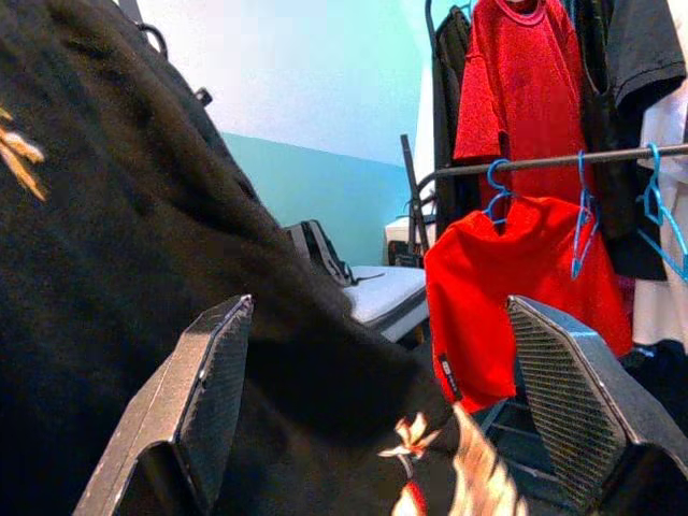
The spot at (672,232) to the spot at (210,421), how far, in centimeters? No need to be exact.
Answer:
Somewhere around 85 centimeters.
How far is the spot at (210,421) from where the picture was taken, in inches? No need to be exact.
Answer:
Its depth is about 3 inches.
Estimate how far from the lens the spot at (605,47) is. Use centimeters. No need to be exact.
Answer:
It's 78 centimeters away.
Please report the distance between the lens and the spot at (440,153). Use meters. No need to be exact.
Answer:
I'd estimate 0.95 meters.
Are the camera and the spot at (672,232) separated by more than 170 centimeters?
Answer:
nope
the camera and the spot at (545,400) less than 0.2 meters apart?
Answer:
yep
